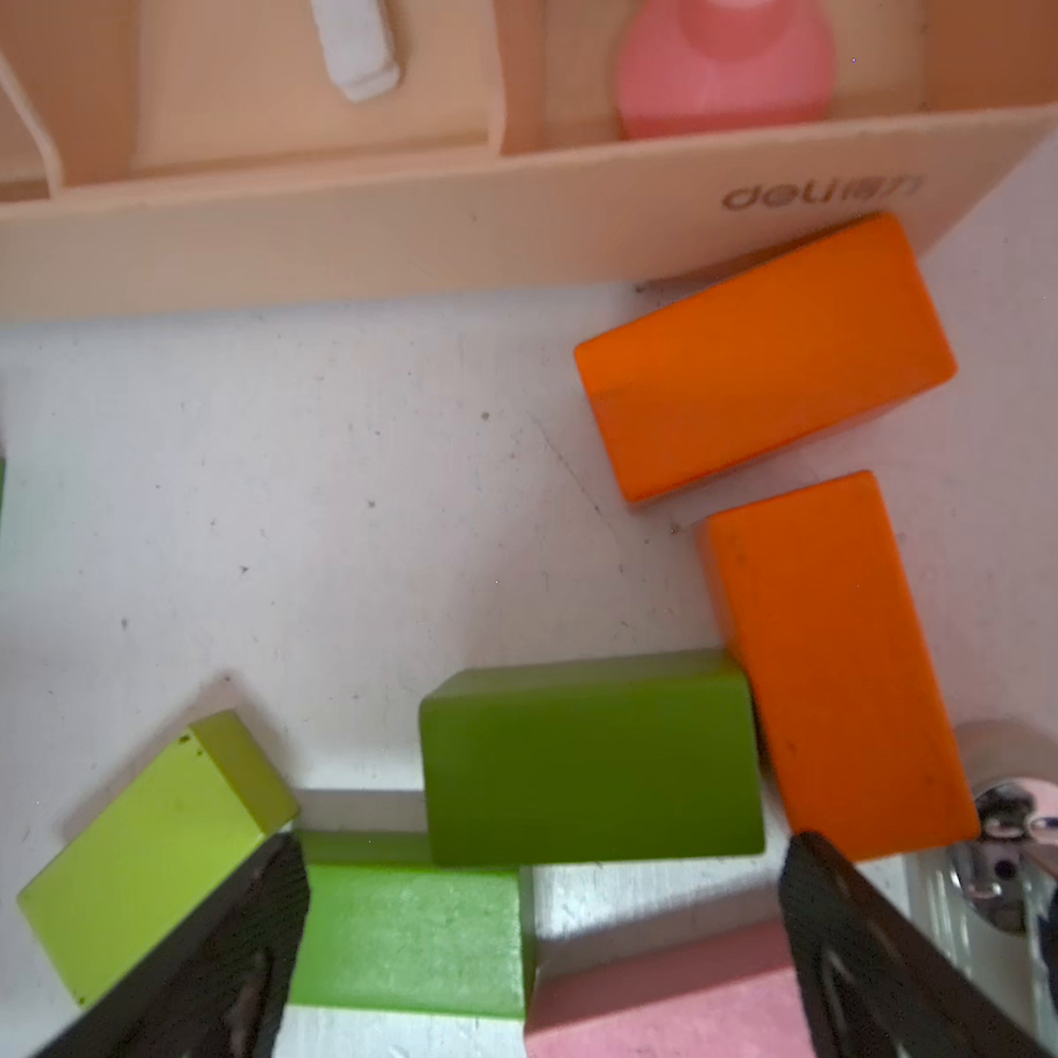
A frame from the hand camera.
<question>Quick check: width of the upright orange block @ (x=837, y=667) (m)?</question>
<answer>0.030m.</answer>
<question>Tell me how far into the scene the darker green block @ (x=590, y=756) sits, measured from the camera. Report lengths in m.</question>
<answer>0.109m.</answer>
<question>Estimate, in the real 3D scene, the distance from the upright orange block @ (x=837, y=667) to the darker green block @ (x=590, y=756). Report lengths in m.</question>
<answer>0.046m.</answer>
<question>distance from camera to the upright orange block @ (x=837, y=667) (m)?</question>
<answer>0.104m.</answer>
